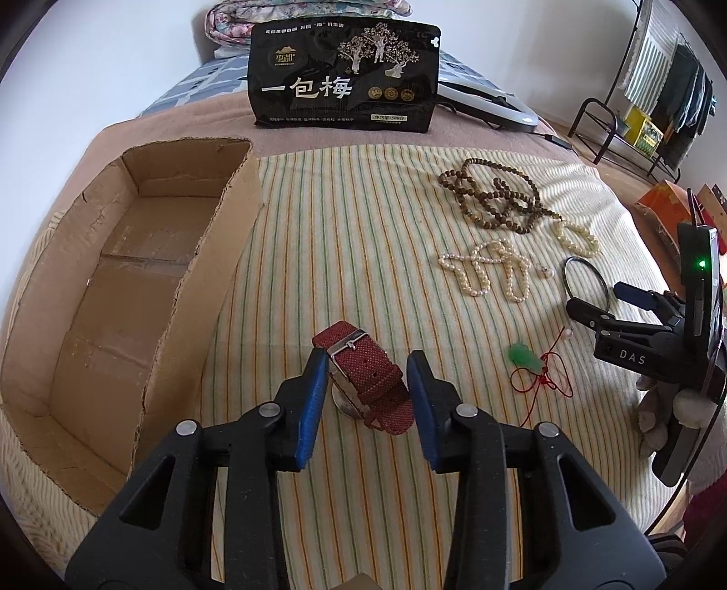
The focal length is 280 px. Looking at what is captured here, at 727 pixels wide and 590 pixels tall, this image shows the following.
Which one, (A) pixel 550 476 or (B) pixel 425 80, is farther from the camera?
(B) pixel 425 80

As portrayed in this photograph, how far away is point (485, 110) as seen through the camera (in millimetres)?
347

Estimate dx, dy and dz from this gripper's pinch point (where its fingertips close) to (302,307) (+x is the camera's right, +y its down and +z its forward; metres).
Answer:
(-0.040, -0.021, 0.046)

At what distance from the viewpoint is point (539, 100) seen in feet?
4.387

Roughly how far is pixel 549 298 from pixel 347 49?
0.346 m

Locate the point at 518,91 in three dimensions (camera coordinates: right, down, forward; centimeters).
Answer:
(102.1, -128.9, 131.0)

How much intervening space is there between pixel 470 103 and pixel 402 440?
45.4 centimetres

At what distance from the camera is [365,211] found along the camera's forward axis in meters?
0.229

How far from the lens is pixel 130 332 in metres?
0.148

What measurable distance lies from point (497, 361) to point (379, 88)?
0.319 metres

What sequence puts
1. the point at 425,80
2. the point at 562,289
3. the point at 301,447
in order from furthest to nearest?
the point at 425,80, the point at 562,289, the point at 301,447

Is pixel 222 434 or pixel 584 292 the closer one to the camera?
pixel 222 434

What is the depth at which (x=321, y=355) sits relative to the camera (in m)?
0.110

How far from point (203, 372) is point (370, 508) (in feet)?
0.418

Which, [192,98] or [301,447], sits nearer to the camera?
[301,447]

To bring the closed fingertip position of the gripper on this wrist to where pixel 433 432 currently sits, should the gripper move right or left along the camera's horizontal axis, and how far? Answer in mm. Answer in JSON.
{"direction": "right", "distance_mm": 20}

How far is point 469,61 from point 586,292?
169.0 centimetres

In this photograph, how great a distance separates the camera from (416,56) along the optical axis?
25.2 centimetres

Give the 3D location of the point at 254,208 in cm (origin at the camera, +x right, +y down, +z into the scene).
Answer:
(-8.7, -6.1, 20.3)

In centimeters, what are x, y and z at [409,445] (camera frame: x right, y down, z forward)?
(2.5, 9.0, 13.8)

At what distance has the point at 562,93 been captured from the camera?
1.238m

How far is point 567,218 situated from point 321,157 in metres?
0.286

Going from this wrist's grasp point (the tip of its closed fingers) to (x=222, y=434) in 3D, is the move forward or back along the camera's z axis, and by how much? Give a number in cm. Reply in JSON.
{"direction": "back", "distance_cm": 6.6}

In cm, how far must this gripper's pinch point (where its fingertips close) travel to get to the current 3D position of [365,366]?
2.0

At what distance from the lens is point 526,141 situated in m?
0.368

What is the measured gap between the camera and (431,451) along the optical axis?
67 millimetres

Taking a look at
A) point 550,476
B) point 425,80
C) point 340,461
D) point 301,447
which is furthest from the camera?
point 425,80
